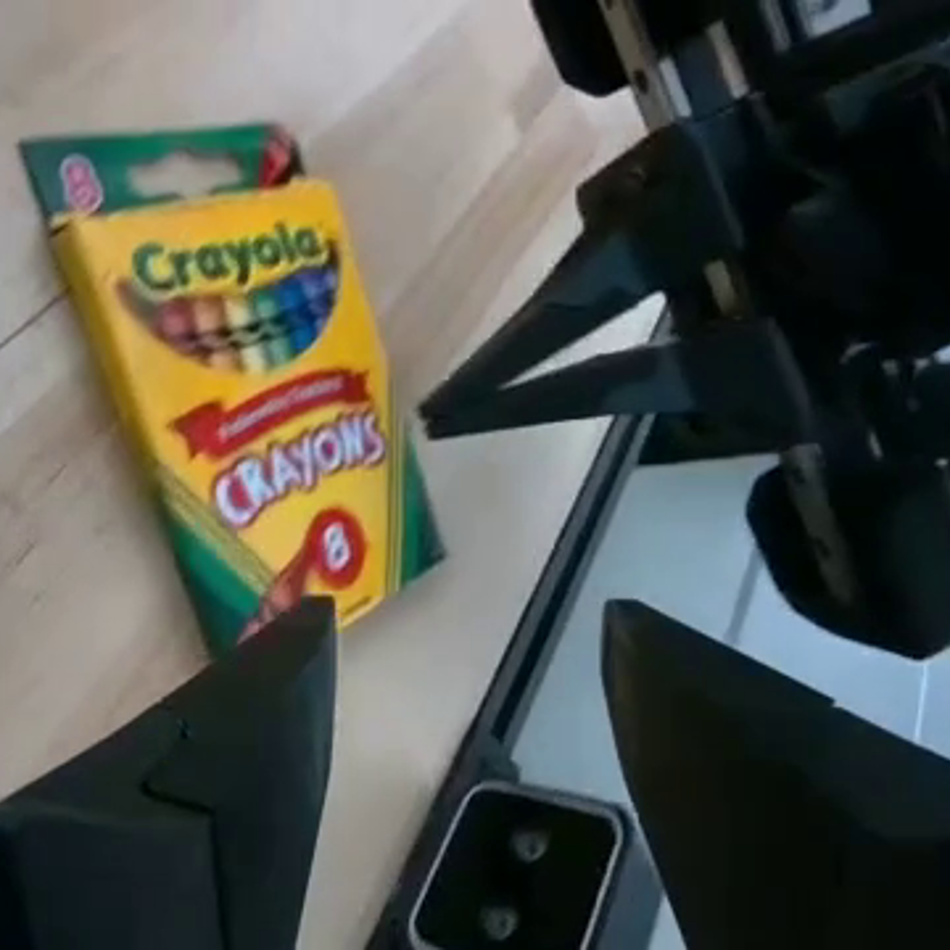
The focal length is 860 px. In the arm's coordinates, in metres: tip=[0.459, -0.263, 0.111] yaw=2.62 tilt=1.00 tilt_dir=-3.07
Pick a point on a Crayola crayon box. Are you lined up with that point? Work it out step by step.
Crayola crayon box: at (212, 278)
Where the gripper would land, going straight down: (96, 625)
Error right in the picture ≈ 0.015 m
Error up in the picture ≈ 0.070 m
Picture right, in the arm's axes = (cos(yaw), sin(yaw)) = (cos(2.62), sin(2.62)) = (-0.867, 0.498)
Picture up, in the arm's axes = (-sin(yaw), cos(yaw)) = (-0.498, -0.867)
Move = error right × picture right + error up × picture up = 0.015 × (-0.867, 0.498) + 0.070 × (-0.498, -0.867) = (-0.048, -0.053) m
Goal = tip + move = (0.459, -0.263) + (-0.048, -0.053) = (0.411, -0.316) m
Distance to move = √((-0.048)² + (-0.053)²) = 0.072 m
Lined up (within 0.02 m)? 0.072 ≥ 0.02, so no
